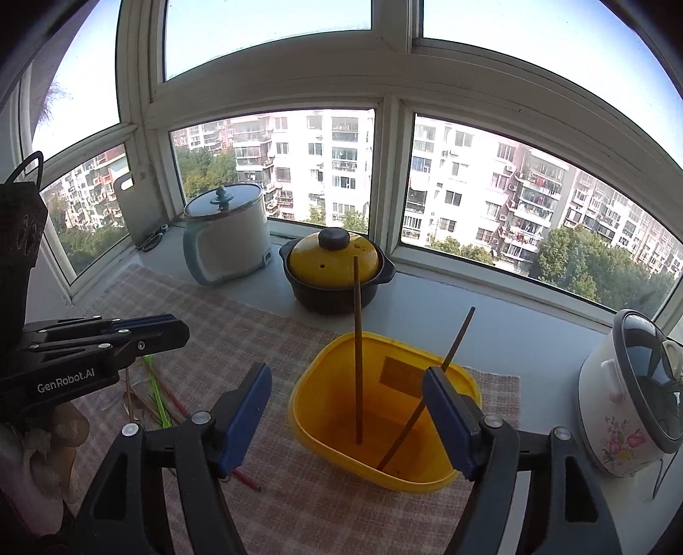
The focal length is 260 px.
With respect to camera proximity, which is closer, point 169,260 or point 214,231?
point 214,231

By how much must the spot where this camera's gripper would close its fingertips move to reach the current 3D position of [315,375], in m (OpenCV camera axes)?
(-0.025, 0.029, 0.083)

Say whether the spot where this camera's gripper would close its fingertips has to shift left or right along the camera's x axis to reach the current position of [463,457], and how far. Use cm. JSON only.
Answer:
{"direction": "right", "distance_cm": 3.7}

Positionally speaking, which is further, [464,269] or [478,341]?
[464,269]

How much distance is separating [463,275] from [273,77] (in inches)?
21.43

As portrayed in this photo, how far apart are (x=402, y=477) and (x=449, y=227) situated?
45.5 cm

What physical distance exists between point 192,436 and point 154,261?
701 millimetres

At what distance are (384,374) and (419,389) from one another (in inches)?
1.59

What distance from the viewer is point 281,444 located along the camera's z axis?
0.915 feet

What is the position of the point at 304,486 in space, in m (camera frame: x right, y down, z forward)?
(-0.045, 0.216, 0.241)

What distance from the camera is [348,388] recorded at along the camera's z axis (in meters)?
0.269

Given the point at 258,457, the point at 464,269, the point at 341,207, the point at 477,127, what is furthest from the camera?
the point at 341,207

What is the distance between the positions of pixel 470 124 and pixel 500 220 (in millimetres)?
199

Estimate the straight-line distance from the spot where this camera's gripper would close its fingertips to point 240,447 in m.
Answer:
0.067

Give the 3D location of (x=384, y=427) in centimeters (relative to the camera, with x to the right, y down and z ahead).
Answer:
(5.1, 16.1, 29.5)

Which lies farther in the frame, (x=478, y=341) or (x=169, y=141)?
(x=169, y=141)

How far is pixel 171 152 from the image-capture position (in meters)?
0.588

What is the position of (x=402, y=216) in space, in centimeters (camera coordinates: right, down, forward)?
(12.1, -16.6, 51.6)

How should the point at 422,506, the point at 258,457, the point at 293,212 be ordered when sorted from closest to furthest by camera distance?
the point at 422,506, the point at 258,457, the point at 293,212

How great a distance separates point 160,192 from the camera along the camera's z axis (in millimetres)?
639

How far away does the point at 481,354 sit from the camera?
1.238 feet

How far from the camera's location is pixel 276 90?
0.361m

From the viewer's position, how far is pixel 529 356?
1.207ft

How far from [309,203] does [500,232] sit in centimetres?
42.6

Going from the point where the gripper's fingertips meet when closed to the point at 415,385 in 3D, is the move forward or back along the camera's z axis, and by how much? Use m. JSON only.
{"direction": "forward", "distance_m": 0.118}

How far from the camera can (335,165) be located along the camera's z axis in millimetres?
495

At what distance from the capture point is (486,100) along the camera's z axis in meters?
0.263
